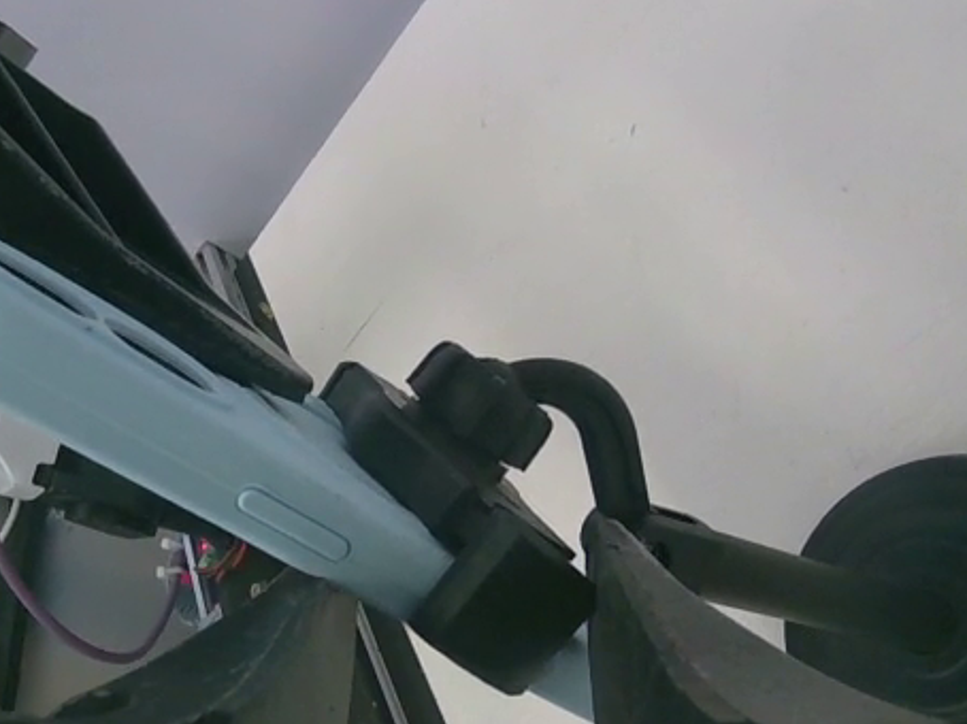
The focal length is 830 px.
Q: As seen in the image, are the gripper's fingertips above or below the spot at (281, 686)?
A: above
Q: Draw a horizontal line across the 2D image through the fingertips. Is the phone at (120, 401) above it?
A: yes
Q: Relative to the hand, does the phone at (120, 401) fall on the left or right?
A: left
